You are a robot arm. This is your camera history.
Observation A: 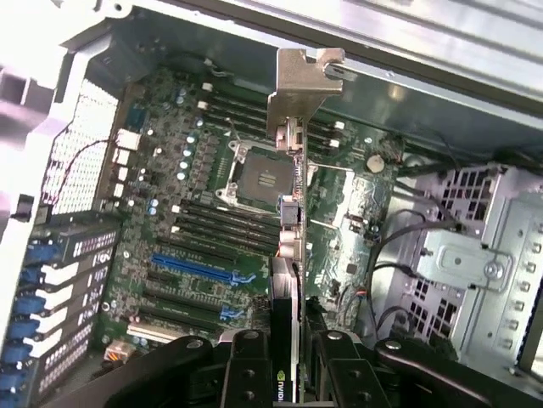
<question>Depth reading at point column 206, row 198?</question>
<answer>37.4 cm.</answer>
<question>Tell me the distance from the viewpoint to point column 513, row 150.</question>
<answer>31.4 cm.</answer>
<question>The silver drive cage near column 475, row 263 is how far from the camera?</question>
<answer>30.8 cm.</answer>
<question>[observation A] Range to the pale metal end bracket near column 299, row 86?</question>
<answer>11.5 cm.</answer>
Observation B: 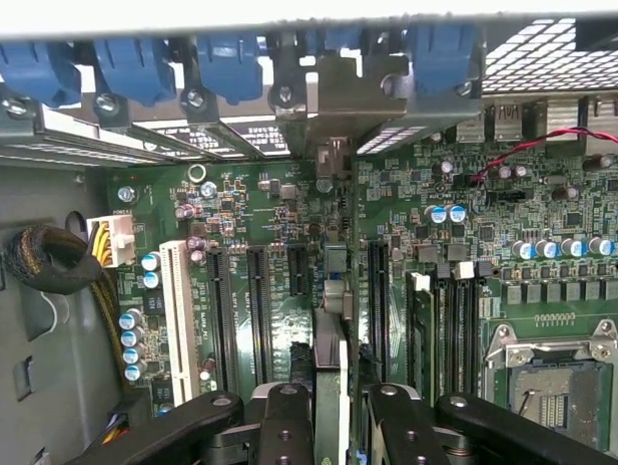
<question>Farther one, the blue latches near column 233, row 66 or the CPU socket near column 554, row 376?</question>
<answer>The CPU socket.</answer>
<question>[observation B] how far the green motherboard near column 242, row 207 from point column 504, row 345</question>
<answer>15.6 cm.</answer>
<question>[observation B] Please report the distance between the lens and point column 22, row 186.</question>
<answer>15.1 cm.</answer>
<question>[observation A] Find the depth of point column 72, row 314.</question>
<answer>30.9 cm.</answer>
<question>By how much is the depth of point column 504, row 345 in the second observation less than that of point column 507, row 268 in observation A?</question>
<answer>10.1 cm.</answer>
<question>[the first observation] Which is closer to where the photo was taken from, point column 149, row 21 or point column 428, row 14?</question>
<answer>Point column 149, row 21.</answer>
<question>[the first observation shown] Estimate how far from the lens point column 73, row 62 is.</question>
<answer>23.2 cm.</answer>
